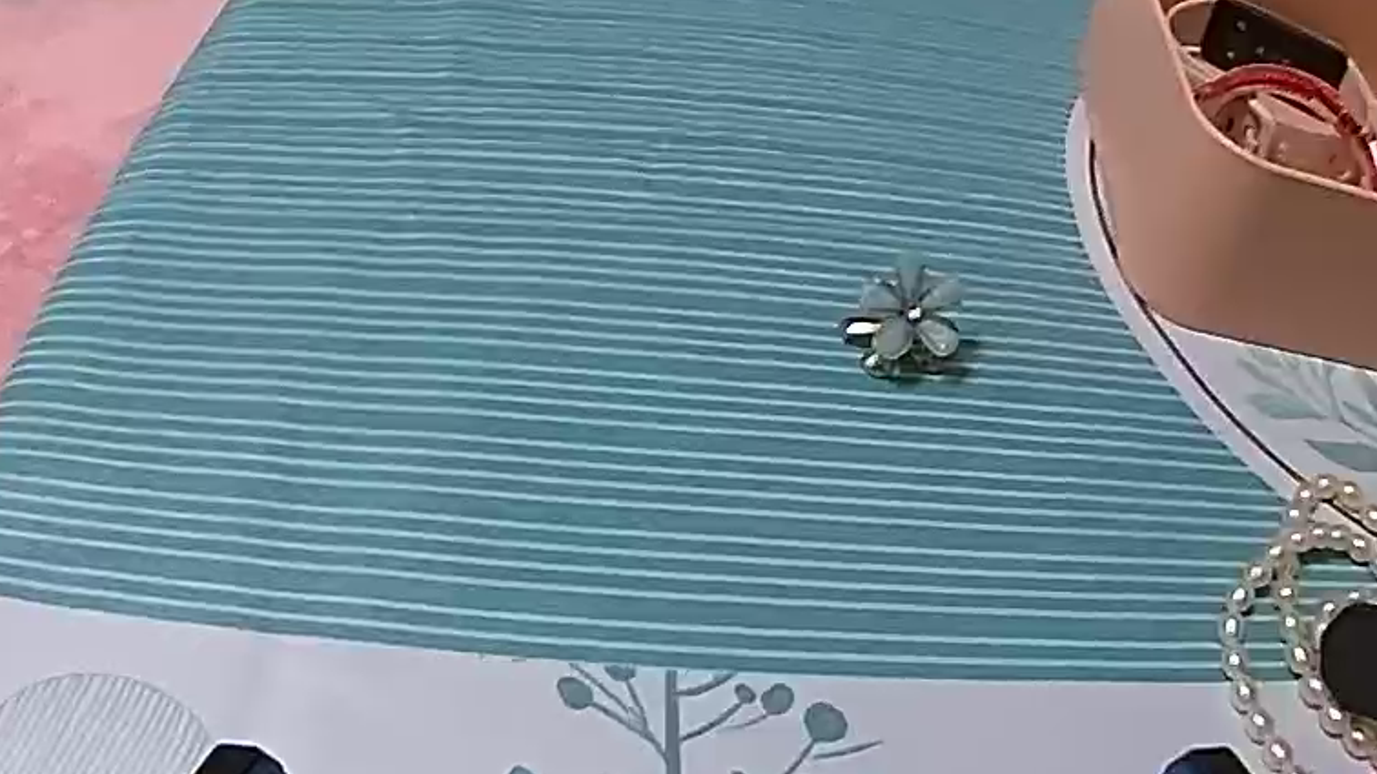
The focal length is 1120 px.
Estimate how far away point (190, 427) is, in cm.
18.9
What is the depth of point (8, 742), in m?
0.15
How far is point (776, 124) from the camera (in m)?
0.25
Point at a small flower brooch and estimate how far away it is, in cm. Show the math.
Location: (902, 334)
Opposite edges: (842, 330), (954, 314)
Span in the image = sqrt((954 - 842)**2 + (330 - 314)**2) = 113 px
True span ~ 2.1 cm
Distance from the camera = focal length * true span / span in the image = 1120 * 2.1 / 113 = 20.8 cm
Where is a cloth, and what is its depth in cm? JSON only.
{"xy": [720, 712], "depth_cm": 16.8}
